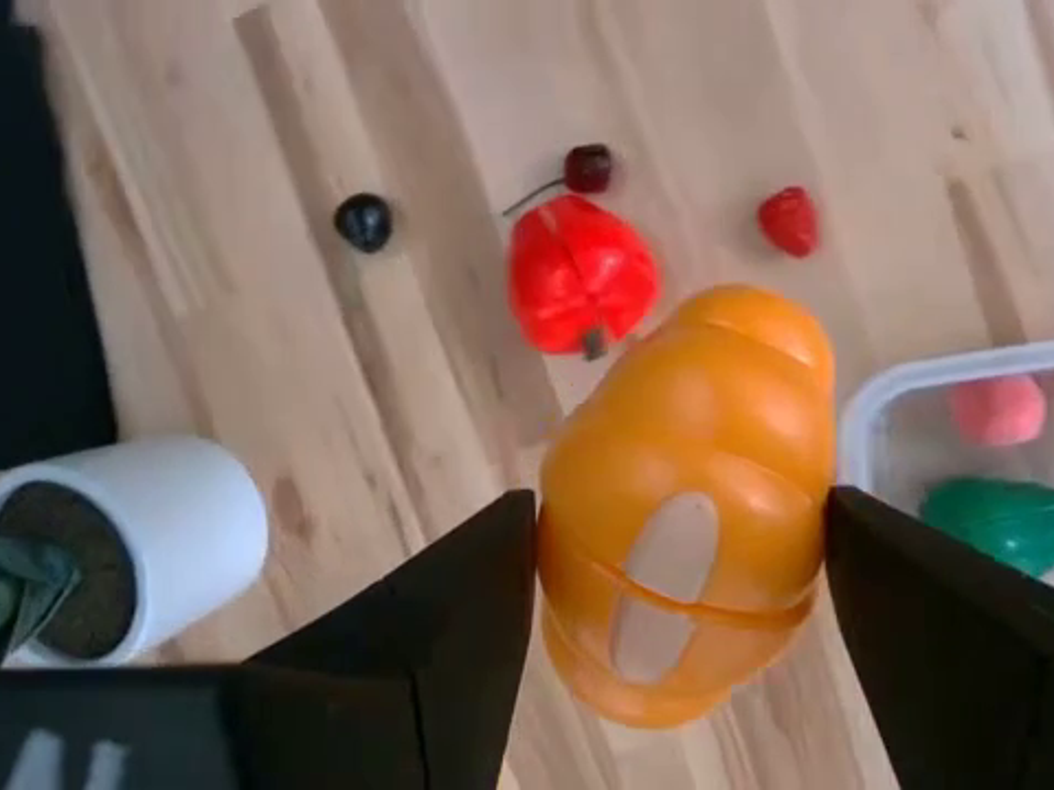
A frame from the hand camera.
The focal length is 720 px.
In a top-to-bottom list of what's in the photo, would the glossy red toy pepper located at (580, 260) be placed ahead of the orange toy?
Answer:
yes
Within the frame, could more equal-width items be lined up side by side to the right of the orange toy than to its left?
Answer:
no
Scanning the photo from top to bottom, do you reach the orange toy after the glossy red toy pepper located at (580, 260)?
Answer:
yes
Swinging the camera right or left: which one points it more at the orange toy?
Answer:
right
